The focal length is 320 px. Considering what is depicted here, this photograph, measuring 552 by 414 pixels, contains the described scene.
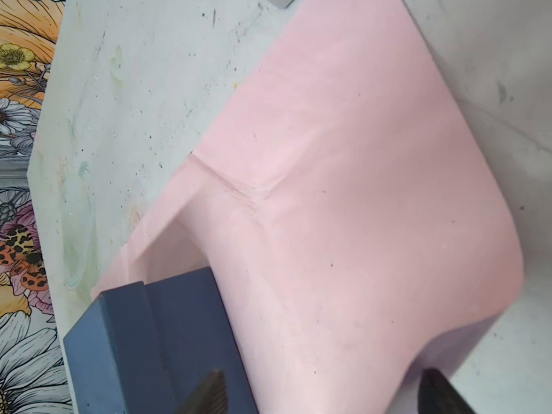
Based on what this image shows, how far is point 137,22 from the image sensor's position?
1.047 ft

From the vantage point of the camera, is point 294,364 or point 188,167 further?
point 188,167

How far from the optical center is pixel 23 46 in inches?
22.60

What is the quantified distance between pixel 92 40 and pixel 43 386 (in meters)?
0.694

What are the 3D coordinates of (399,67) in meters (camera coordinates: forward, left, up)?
(0.131, -0.054, 0.057)

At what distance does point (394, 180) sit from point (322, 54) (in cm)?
7.4

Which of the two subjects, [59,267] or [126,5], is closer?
[126,5]

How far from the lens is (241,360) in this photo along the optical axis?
0.242 meters

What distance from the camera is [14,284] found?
2.603 ft

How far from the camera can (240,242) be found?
228 millimetres

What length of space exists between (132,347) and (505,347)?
20.0cm

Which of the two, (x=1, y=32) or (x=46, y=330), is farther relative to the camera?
(x=46, y=330)

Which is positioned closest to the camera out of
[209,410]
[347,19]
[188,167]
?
[209,410]

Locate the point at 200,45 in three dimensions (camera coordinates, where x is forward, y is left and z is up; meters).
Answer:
(0.245, 0.053, 0.111)

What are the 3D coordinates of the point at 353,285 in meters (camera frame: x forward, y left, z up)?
(0.160, -0.041, -0.039)

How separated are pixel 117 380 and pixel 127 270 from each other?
0.215m

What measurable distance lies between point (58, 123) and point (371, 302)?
600mm

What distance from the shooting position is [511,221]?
104mm

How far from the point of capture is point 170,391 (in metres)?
0.207

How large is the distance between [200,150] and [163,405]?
0.531 feet

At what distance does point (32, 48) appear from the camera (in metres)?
0.583

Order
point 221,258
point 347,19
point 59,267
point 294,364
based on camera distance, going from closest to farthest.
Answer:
point 347,19, point 294,364, point 221,258, point 59,267

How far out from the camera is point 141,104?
12.91 inches
